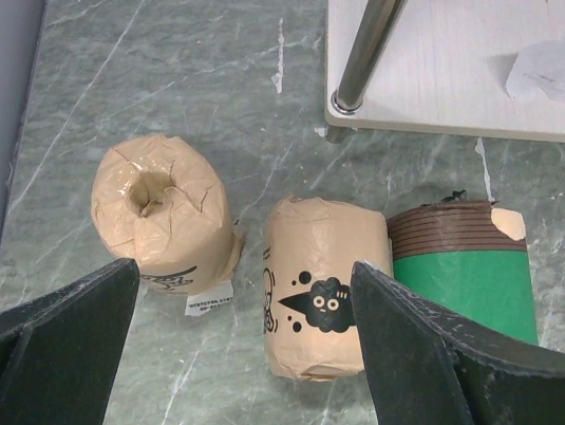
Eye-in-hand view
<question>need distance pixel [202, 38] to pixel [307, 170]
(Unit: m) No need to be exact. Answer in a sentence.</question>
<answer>A straight line from pixel [202, 38] to pixel [307, 170] would be 0.20 m long.</answer>
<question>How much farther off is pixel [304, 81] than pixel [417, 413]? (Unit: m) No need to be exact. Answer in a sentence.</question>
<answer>Along the depth axis, pixel [304, 81] lies beyond pixel [417, 413] by 0.38 m.</answer>
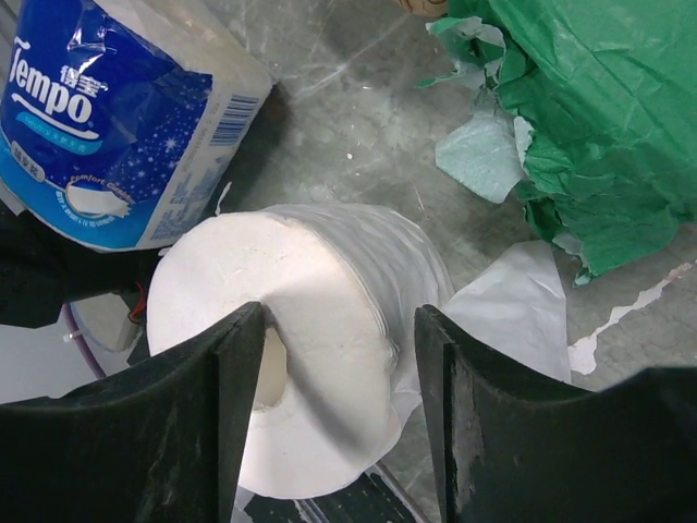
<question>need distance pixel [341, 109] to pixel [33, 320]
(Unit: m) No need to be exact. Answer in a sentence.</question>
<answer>A straight line from pixel [341, 109] to pixel [33, 320] would be 0.21 m long.</answer>
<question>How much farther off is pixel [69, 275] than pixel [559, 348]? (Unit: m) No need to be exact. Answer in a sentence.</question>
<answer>Along the depth axis, pixel [69, 275] lies beyond pixel [559, 348] by 0.05 m.</answer>
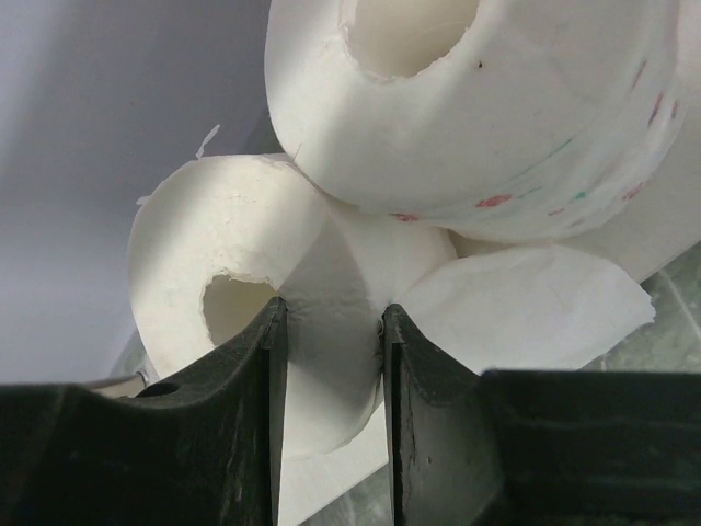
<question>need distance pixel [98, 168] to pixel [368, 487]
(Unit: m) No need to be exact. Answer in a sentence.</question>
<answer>A straight line from pixel [98, 168] to pixel [368, 487] would be 0.35 m long.</answer>
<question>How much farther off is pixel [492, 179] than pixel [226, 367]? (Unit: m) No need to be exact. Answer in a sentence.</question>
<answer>Along the depth axis, pixel [492, 179] lies beyond pixel [226, 367] by 0.02 m.</answer>
